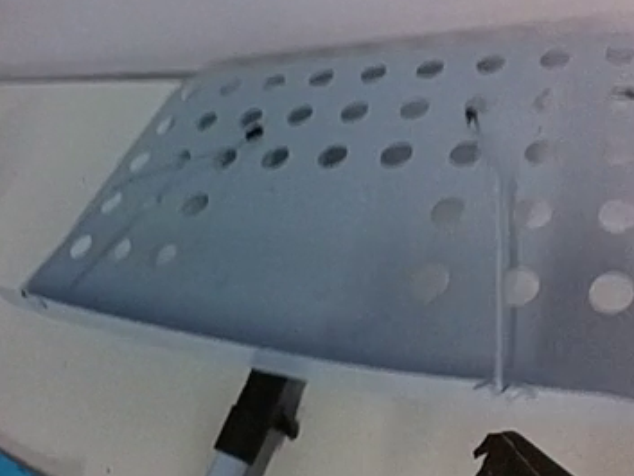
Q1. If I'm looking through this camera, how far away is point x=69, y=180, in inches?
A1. About 21.5 inches from the camera.

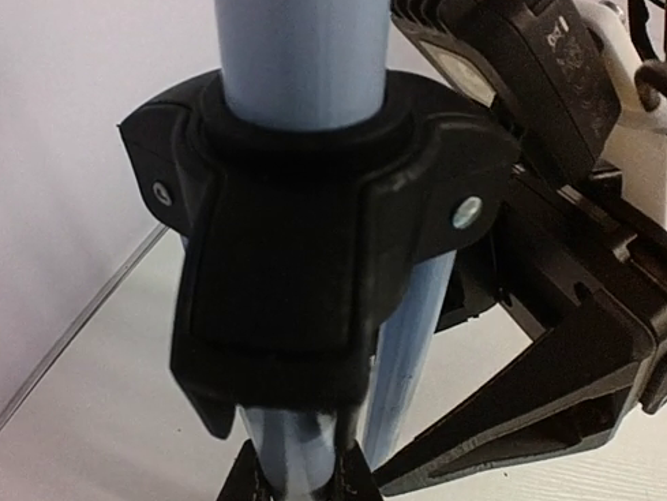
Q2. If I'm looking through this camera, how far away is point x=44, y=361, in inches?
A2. About 15.9 inches from the camera.

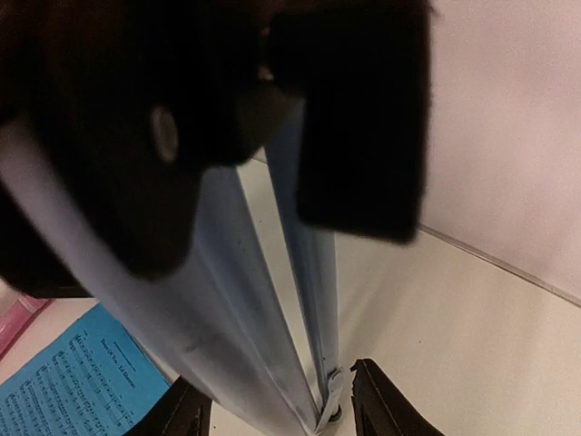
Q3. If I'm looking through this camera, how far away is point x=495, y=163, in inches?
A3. About 12.3 inches from the camera.

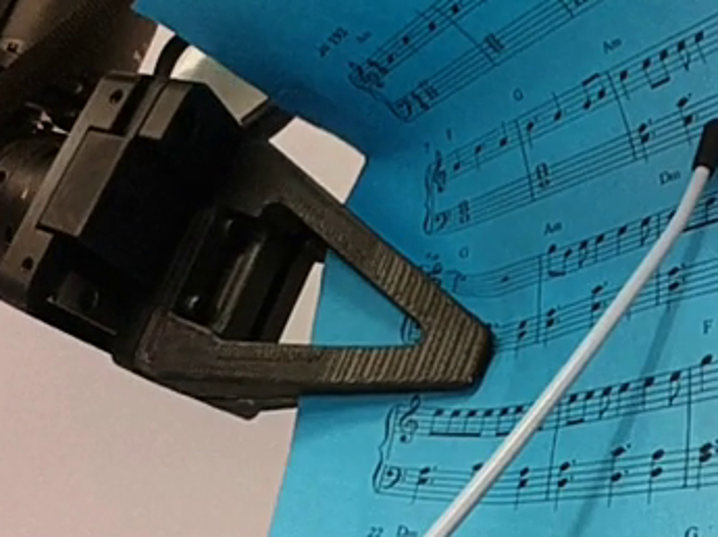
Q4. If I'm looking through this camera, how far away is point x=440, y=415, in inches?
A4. About 6.2 inches from the camera.

